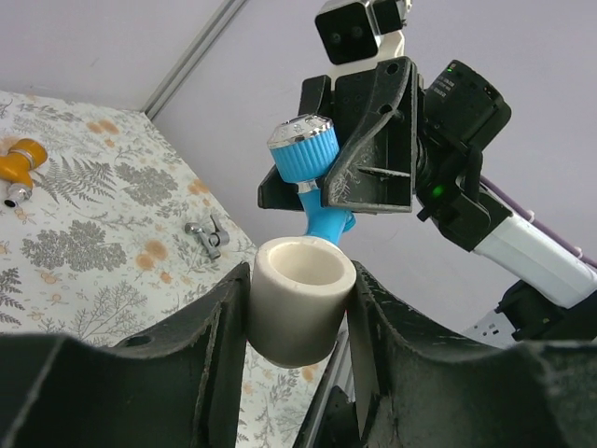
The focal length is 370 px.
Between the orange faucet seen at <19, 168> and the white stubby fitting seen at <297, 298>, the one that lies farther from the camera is the orange faucet.
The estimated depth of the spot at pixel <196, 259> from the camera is 65.1cm.
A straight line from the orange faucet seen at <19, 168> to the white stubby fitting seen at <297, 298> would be 51.9cm long.
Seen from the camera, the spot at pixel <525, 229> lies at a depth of 37.4cm.
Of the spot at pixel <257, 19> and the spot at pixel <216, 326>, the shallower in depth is the spot at pixel <216, 326>.
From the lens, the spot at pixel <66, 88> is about 66.3cm away.
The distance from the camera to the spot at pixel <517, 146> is 71.0cm.
